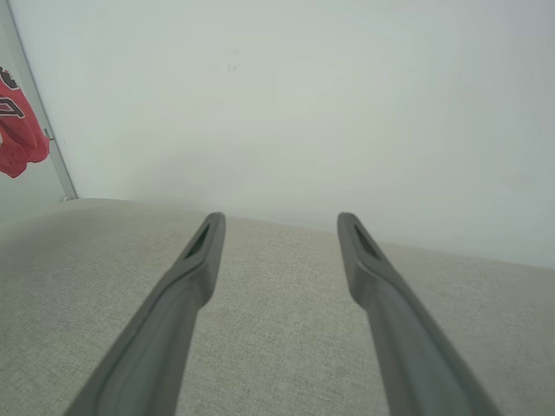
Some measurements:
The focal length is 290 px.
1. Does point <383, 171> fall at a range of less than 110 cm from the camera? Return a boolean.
true
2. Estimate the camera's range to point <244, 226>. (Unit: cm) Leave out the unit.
47.7
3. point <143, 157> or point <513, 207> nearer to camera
point <513, 207>
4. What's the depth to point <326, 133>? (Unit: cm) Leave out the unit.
55.4
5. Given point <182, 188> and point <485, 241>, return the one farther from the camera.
point <182, 188>
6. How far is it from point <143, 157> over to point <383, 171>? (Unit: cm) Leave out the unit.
60.5
